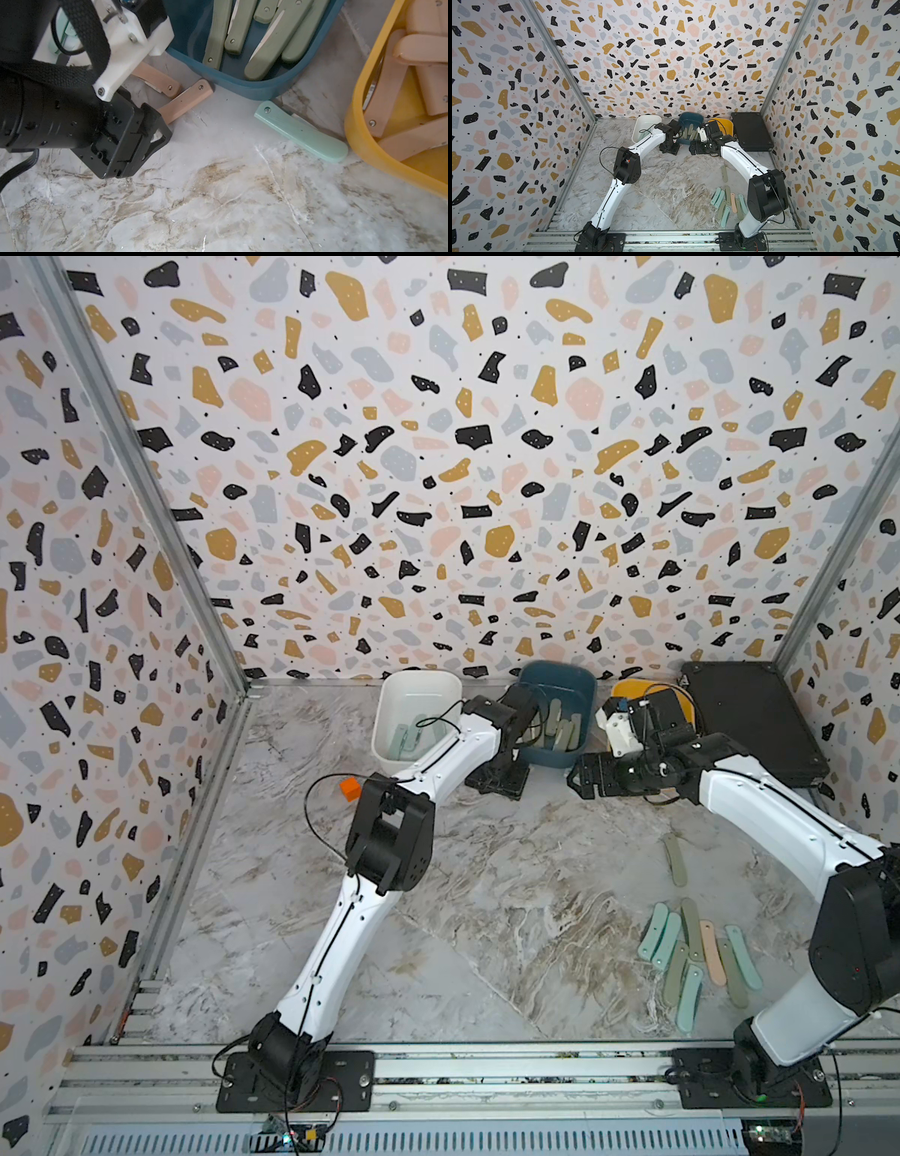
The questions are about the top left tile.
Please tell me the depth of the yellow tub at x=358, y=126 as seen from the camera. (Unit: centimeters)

15.2

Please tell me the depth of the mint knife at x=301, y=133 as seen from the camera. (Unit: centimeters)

21.6

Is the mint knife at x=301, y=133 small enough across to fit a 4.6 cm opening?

Yes.

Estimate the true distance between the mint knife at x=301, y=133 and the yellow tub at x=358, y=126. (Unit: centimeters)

6.6

